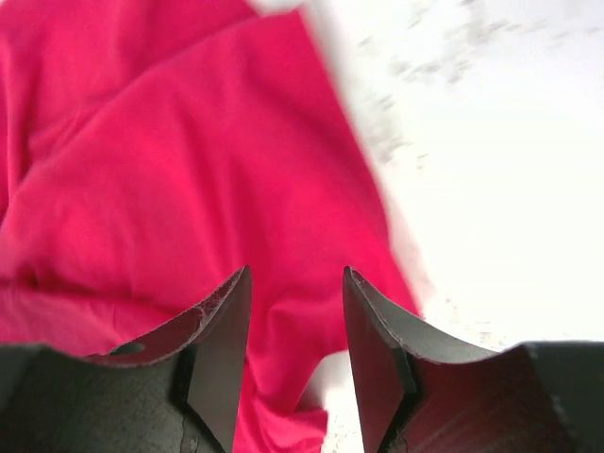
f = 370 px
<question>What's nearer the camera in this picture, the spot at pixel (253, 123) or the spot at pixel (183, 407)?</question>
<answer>The spot at pixel (183, 407).</answer>
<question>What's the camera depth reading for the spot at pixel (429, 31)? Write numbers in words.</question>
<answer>Nineteen centimetres.</answer>
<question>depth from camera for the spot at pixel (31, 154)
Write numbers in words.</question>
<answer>Twenty-eight centimetres.</answer>
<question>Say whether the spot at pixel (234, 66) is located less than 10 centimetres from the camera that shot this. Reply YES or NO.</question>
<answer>NO.</answer>
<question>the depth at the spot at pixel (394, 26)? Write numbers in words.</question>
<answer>Twenty centimetres.</answer>
